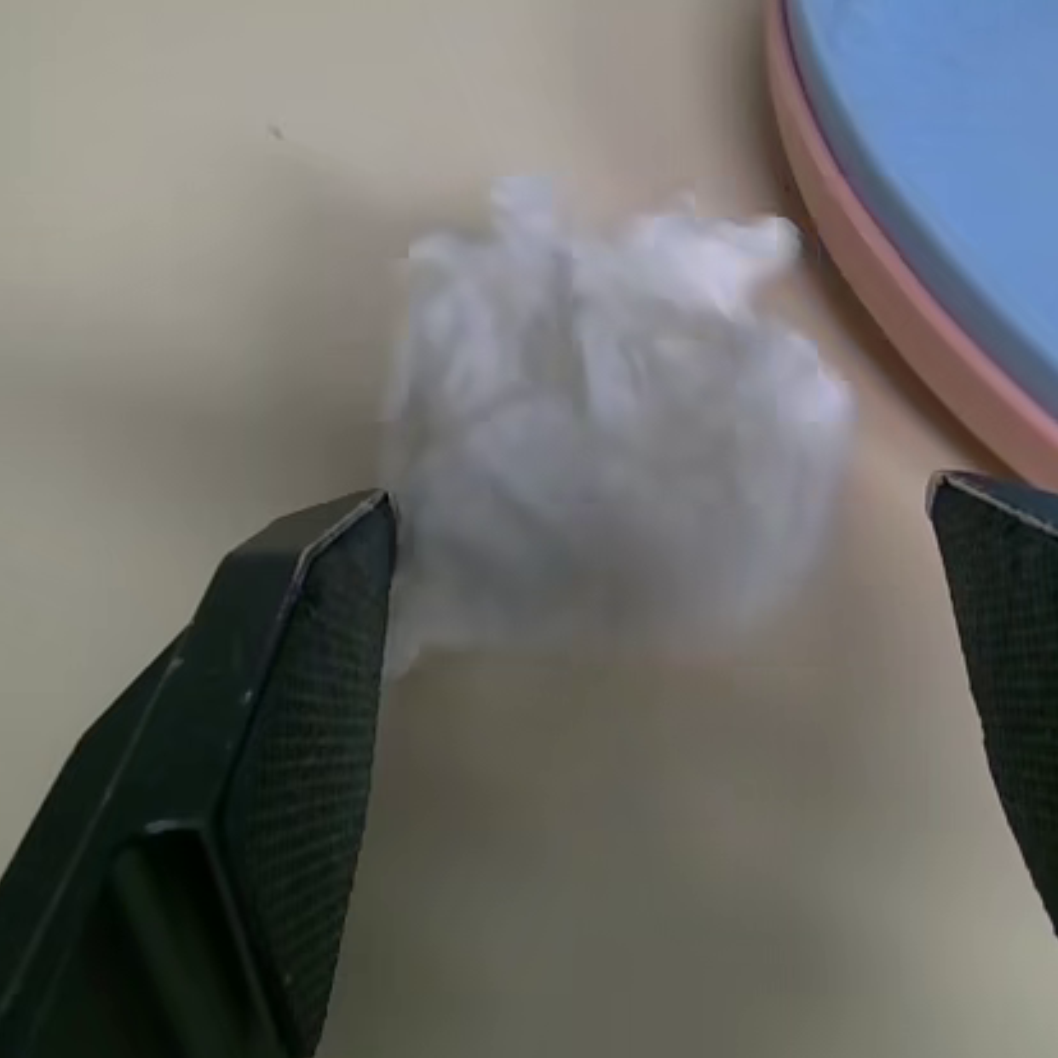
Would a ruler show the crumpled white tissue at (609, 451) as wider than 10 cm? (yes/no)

no

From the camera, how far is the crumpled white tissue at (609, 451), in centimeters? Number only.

10

